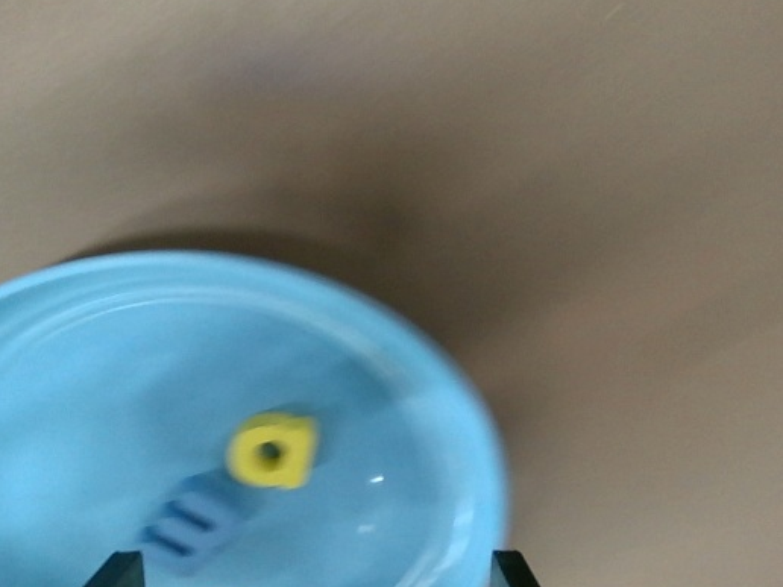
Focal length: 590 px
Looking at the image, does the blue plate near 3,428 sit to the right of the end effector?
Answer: No
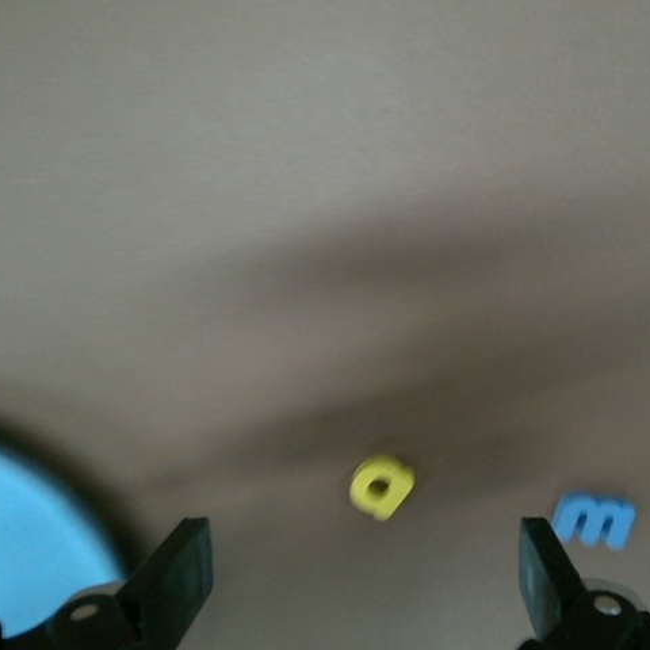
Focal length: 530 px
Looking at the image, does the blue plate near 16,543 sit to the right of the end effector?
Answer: No
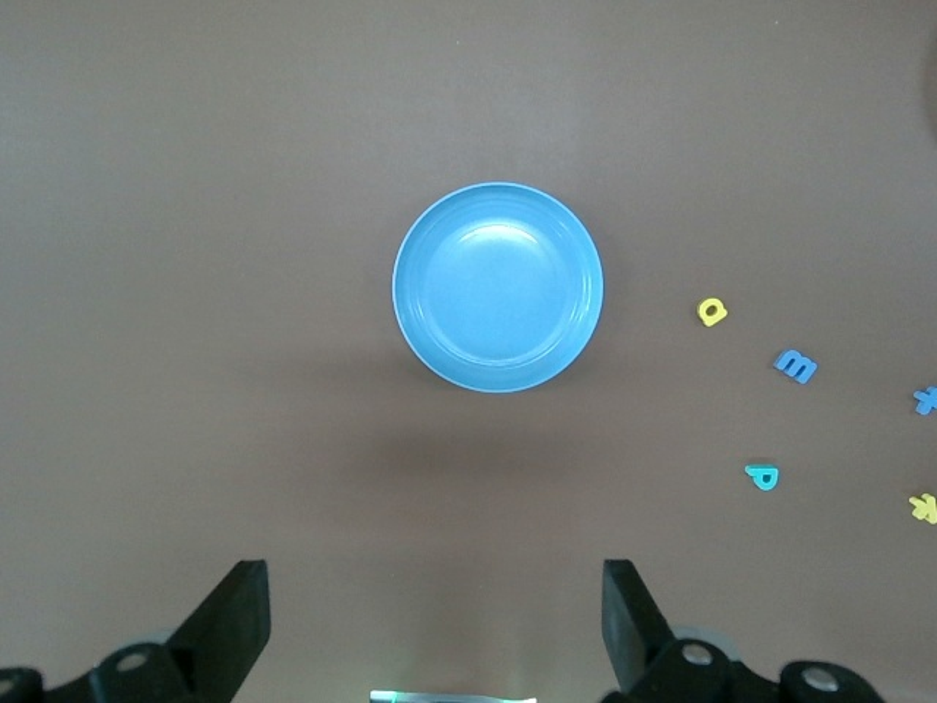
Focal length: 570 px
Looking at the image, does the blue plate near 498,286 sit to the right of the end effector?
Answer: Yes
